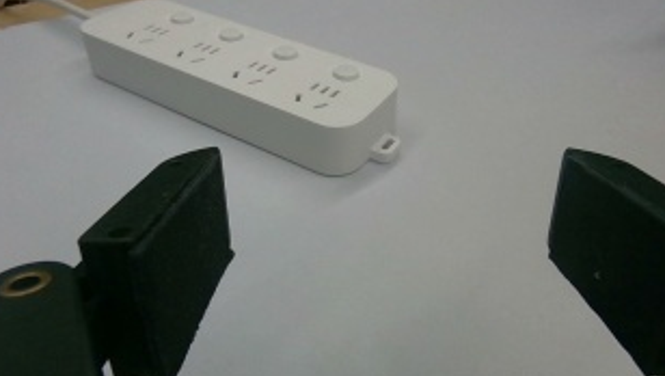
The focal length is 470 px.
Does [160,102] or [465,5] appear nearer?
[160,102]

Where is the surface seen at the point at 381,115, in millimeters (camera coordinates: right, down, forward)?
(27, -39, 256)

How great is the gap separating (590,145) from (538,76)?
0.282ft

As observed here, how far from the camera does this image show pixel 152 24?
12.17 inches

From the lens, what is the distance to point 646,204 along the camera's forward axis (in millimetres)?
78

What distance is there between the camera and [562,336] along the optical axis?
0.18 metres

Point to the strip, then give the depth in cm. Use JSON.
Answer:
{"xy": [240, 78], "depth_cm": 26.3}

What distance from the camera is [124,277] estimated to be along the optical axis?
7.4cm

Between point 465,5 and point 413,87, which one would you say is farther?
point 465,5

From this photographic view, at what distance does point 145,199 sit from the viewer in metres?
0.09

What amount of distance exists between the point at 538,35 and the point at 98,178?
0.35 meters

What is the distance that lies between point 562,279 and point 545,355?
4.1 cm

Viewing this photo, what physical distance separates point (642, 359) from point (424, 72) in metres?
0.29

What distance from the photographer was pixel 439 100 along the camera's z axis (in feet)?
1.03

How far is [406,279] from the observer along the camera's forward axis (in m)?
0.20

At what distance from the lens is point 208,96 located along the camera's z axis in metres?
0.27

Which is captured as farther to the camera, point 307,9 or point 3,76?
point 307,9

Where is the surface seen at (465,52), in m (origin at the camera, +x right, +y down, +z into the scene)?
(0.106, -0.107, 0.368)
